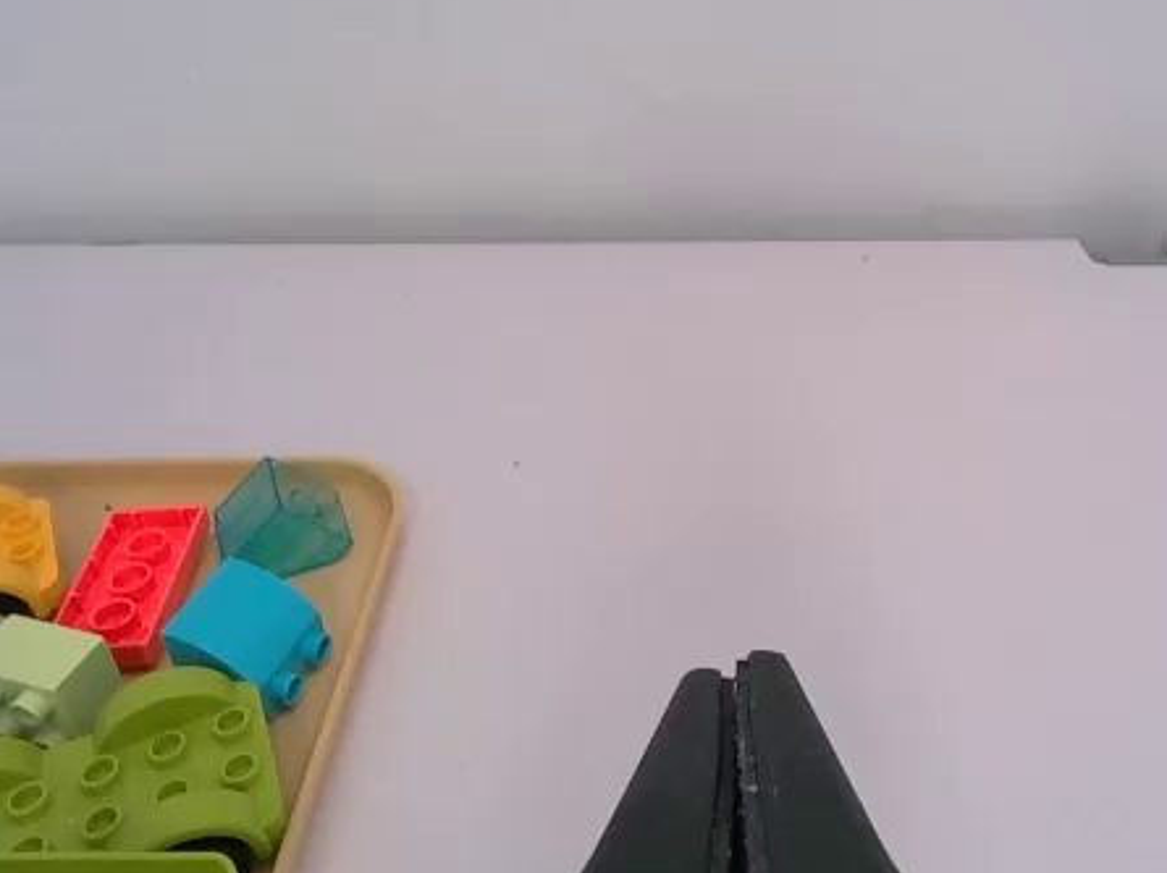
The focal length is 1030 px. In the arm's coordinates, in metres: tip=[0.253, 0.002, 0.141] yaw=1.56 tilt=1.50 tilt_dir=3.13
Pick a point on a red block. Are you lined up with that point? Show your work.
Red block: at (129, 580)
Where the gripper would land, going straight down: below the picture
Gap right in the picture ≈ -0.196 m
Gap up in the picture ≈ 0.183 m
Picture right, in the arm's axes = (cos(yaw), sin(yaw)) = (cos(1.56), sin(1.56)) = (0.011, 1.000)
Picture up, in the arm's axes = (-sin(yaw), cos(yaw)) = (-1.000, 0.011)
Move = gap right × picture right + gap up × picture up = -0.196 × (0.011, 1.000) + 0.183 × (-1.000, 0.011) = (-0.185, -0.194) m
Goal = tip + move = (0.253, 0.002) + (-0.185, -0.194) = (0.068, -0.192) m
Distance to move = √((-0.185)² + (-0.194)²) = 0.268 m
Lined up (within 0.02 m)? 0.268 ≥ 0.02, so no
